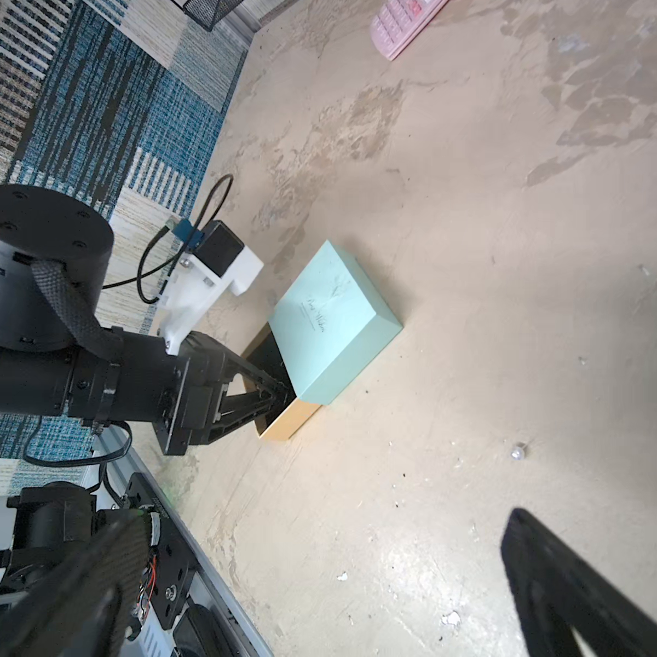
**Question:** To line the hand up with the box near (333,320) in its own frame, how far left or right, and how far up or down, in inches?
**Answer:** 0.3 to the right, 1.6 down

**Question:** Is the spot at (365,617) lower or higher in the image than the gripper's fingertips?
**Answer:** lower

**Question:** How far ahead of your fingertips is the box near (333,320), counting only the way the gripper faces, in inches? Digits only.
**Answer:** 8.1

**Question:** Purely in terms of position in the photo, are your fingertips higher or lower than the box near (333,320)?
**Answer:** lower

